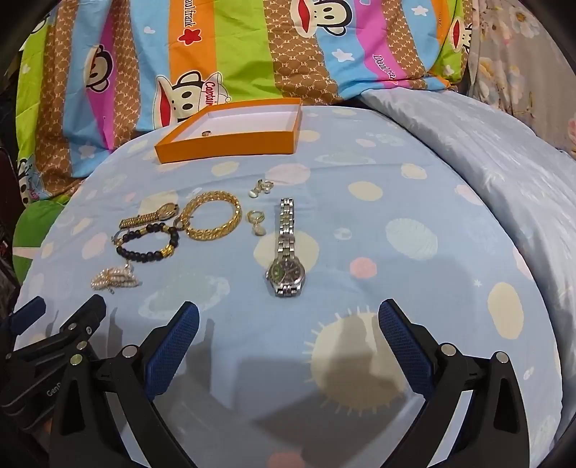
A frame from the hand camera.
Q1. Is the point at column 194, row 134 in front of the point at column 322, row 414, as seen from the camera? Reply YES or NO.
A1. NO

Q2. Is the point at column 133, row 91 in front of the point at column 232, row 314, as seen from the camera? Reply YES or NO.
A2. NO

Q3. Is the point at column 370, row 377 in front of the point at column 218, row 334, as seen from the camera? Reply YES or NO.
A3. YES

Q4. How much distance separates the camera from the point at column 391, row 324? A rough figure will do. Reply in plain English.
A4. The camera is 9 cm from the point at column 391, row 324.

